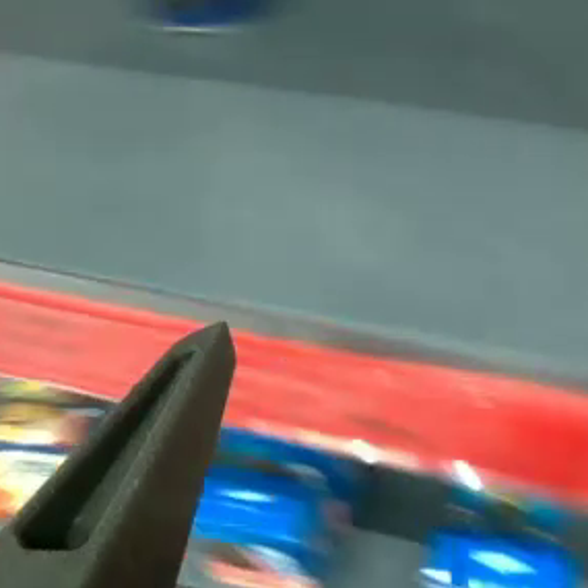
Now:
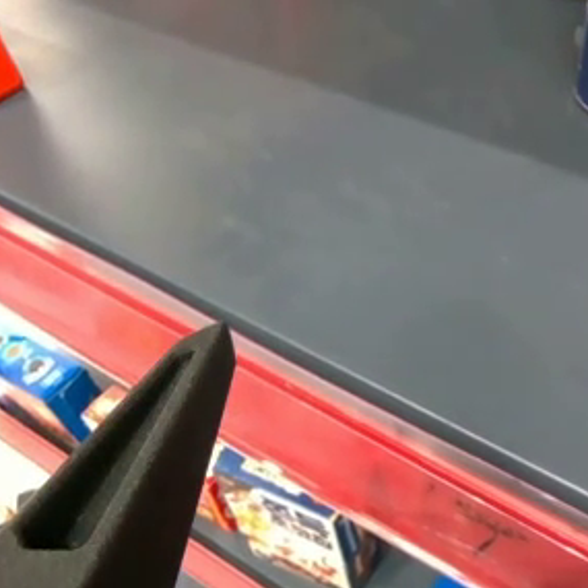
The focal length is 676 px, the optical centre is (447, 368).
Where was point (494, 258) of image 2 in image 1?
[65, 144]
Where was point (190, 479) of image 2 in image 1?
on the gripper
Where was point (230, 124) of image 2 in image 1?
out of view
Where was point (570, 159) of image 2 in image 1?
[141, 63]
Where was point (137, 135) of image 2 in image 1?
out of view
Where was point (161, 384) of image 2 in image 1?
on the gripper
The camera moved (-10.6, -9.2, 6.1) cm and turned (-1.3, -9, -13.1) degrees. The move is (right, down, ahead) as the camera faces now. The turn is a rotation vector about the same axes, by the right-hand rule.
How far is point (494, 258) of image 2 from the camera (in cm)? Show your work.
In image 1: (65, 144)
Lens distortion: small
Without the rotation = (65, 144) rotated by (1.3, 9, 13.1) degrees = (248, 77)
Parallax in x = 248 − 494 = -246 px
Pixels from centre = 248 − 447 = -199 px
Depth = (focal length × move right − pixels from centre × move ahead) / parallax = (676 × (-10.6) − (-199) × 6.1) / (-246) = (-7165.6 − (-1213.9)) / (-246) = -5951.7 / (-246) = 24.2 cm
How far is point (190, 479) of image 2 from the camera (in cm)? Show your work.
In image 1: it moves with the camera, so can't triangulate
Depth ≈ 10.2 cm
